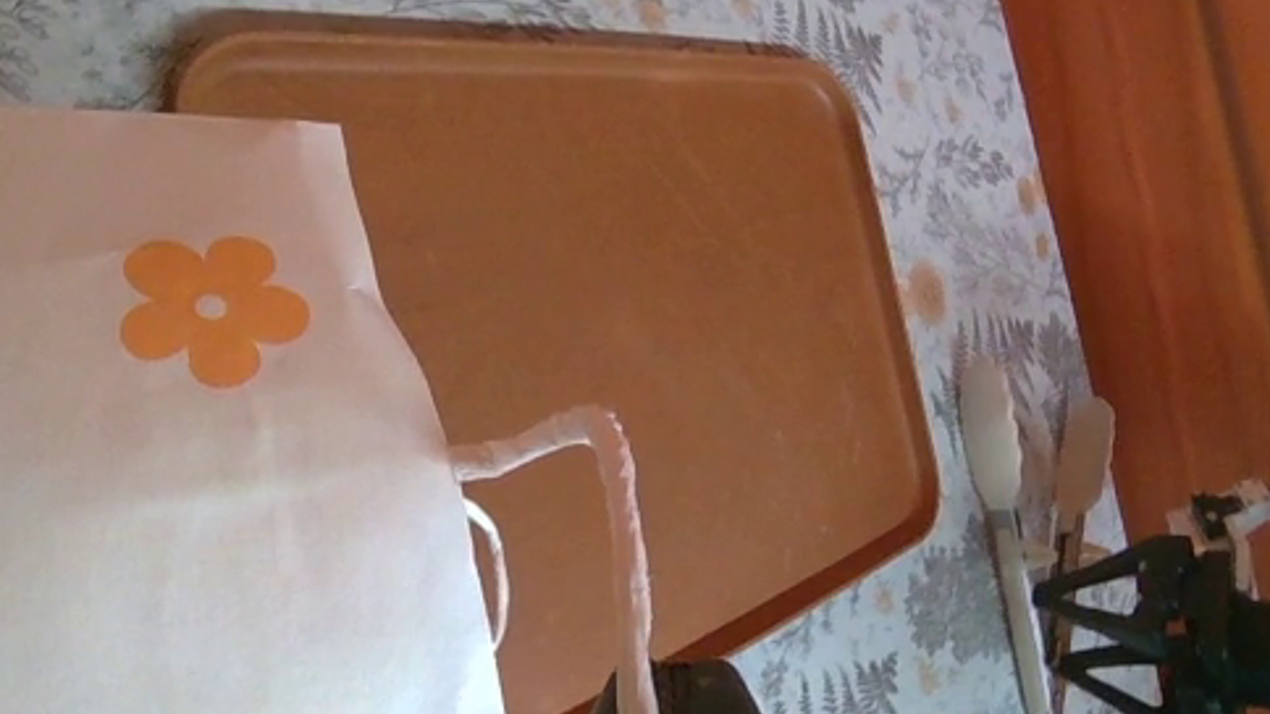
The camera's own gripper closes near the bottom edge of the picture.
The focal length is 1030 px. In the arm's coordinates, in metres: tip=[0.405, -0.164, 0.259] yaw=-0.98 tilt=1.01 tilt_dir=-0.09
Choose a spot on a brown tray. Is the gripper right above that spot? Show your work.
Brown tray: at (617, 224)
Where the gripper would land: (2, 654)
Error right in the image ≈ 0.211 m
Error up in the image ≈ 0.176 m
Image right, in the arm's axes = (cos(yaw), sin(yaw)) = (cos(-0.98), sin(-0.98)) = (0.557, -0.830)
Image up, in the arm's axes = (-sin(yaw), cos(yaw)) = (0.830, 0.557)
Move = error right * image right + error up * image up = 0.211 * (0.557, -0.830) + 0.176 * (0.830, 0.557) = (0.264, -0.077) m
New position = tip + move = (0.405, -0.164) + (0.264, -0.077) = (0.669, -0.241) m
Length of the move = sqrt(0.264^2 + (-0.077)^2) = 0.275 m
Lined up (within 0.02 m)? 0.275 >= 0.02, so no
